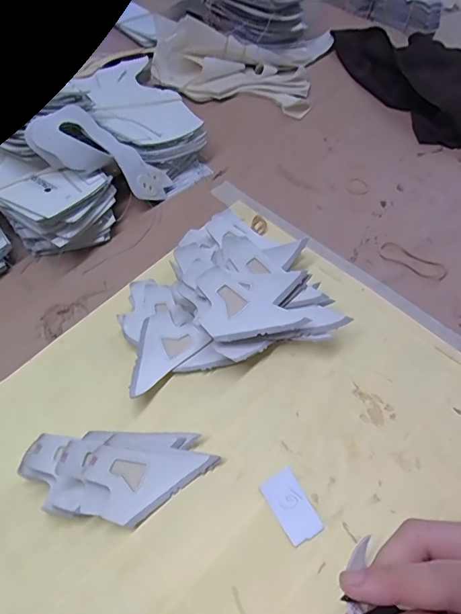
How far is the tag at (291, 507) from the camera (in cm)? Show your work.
Opposite edges: (272, 476), (311, 539)
Actual size ≈ 5.0 cm
Size in pixels = √((311 − 272)² + (539 − 476)²) = 74 px
Focal length ≈ 450 px
Distance from the camera = focal length × actual size / size in pixels = 450 × 5.0 / 74 = 30.4 cm
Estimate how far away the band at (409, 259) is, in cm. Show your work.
Opposite edges: (380, 247), (445, 276)
Actual size ≈ 6.4 cm
Size in pixels = √((445 − 380)² + (276 − 247)²) = 71 px
Distance from the camera = focal length × actual size / size in pixels = 450 × 6.4 / 71 = 40.6 cm
